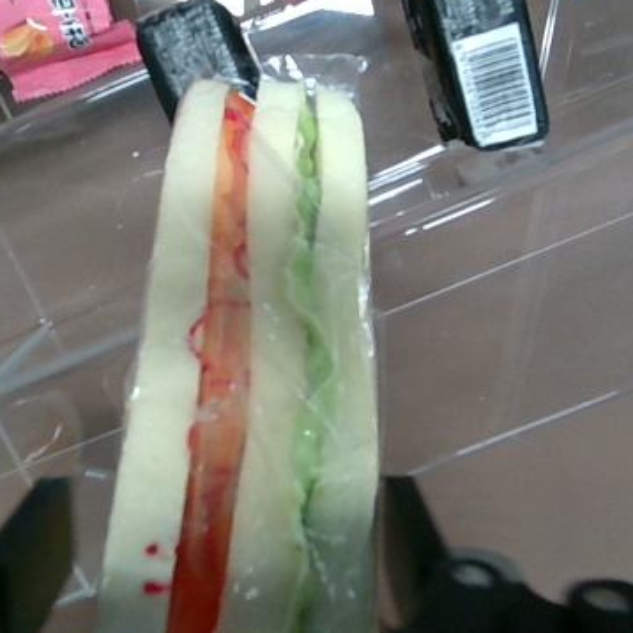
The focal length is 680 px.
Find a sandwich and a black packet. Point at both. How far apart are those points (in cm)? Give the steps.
Sandwich: at (250, 402), depth ≈ 13.2 cm
Black packet: at (202, 43), depth ≈ 19.4 cm
Offset in the image plane ≈ 9.1 cm
Depth offset = 19.4 - 13.2 = 6.2 cm
Distance = sqrt(offset in the image plane^2 + depth offset^2) = sqrt(9.1^2 + 6.2^2) = 11.0 cm
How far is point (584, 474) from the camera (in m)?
0.370
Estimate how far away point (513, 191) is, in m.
0.340
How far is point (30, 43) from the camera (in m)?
0.271
